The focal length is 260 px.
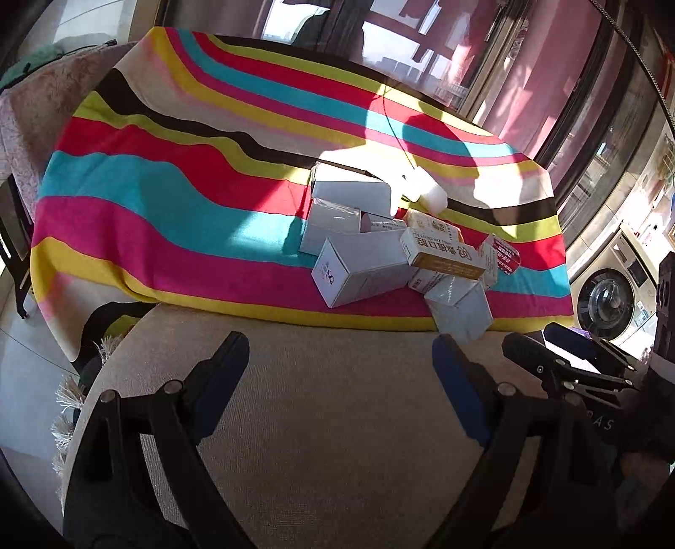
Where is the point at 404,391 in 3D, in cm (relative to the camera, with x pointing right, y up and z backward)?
(4.1, -8.3, -15.1)

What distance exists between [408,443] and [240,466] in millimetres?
86

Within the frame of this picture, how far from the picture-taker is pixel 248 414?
109mm

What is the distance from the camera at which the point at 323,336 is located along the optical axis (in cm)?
17.5

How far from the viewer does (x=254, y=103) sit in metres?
0.377

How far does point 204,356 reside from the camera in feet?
0.439

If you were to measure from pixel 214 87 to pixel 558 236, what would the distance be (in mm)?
725

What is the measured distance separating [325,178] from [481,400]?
0.213m

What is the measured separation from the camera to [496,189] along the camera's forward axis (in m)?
0.481

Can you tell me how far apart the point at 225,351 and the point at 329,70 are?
0.610 m

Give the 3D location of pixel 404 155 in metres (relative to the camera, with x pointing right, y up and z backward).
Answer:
(0.127, 0.217, -0.480)

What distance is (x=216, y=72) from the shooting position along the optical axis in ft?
1.134

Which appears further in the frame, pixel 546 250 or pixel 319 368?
pixel 546 250

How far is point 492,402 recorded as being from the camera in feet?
0.212

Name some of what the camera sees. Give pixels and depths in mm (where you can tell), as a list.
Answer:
- big white carton (361, 268): 171 mm
- long yellow-and-white box (443, 254): 191 mm
- washing machine (608, 296)
- pink-covered chair (38, 110)

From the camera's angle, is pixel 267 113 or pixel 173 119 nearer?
pixel 173 119

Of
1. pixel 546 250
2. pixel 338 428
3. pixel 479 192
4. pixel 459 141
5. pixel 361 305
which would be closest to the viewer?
pixel 338 428

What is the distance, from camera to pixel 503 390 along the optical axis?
0.068 m
